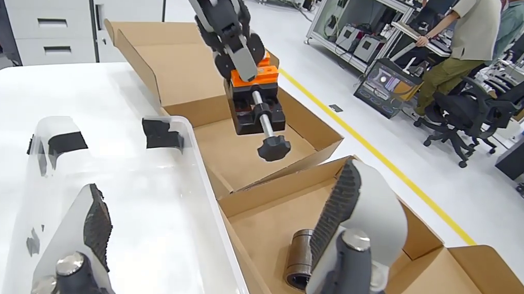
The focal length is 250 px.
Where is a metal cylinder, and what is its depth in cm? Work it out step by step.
Pixel: (297, 270)
Edge pixels: (294, 287), (306, 229)
Apparent size = √((306 - 294)² + (287 - 229)²) = 59 px
Actual size ≈ 8.1 cm
Depth = focal length × actual size / apparent size = 250 × 8.1 / 59 = 34.3 cm
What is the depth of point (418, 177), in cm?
199.5
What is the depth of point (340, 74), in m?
3.006
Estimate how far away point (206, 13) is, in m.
0.216
